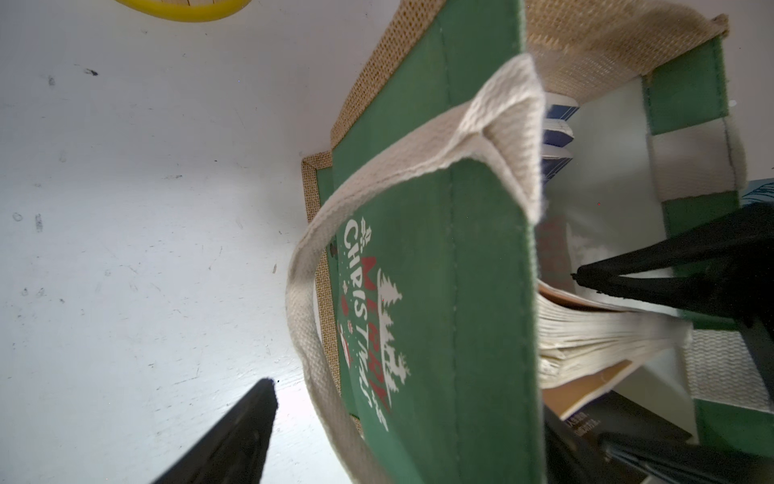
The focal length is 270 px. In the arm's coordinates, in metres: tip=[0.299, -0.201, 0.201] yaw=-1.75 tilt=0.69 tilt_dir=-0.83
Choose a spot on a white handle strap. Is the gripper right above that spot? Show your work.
White handle strap: pixel (490, 130)
Spot straight below the gripper: (297, 305)
Gap right in the picture: about 0.009 m
Gap up in the picture: about 0.074 m
Picture right, in the arm's axes = (cos(yaw), sin(yaw)) = (cos(-1.75), sin(-1.75)) = (-0.178, -0.984)
Picture up, in the arm's axes = (-sin(yaw), cos(yaw)) = (0.984, -0.178)
Move = gap right * picture right + gap up * picture up = 0.009 * (-0.178, -0.984) + 0.074 * (0.984, -0.178) = (0.071, -0.022) m
Target = tip + move = (0.299, -0.201) + (0.071, -0.022) = (0.370, -0.223) m
Length of the move = sqrt(0.071^2 + (-0.022)^2) = 0.074 m
Lined up (within 0.02 m)? 0.074 >= 0.02, so no
